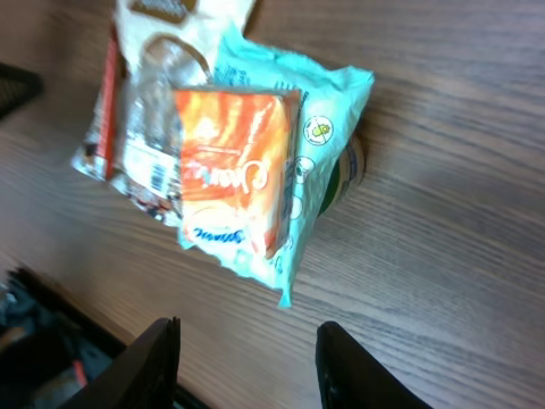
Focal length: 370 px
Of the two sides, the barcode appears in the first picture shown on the left.
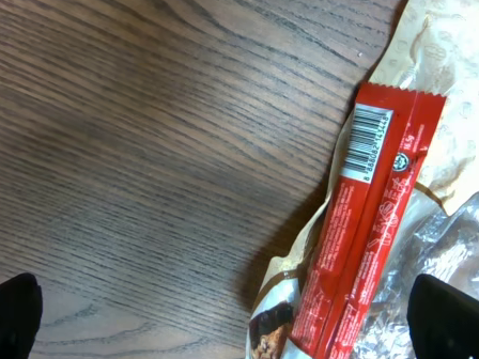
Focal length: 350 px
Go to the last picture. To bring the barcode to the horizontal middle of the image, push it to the left.
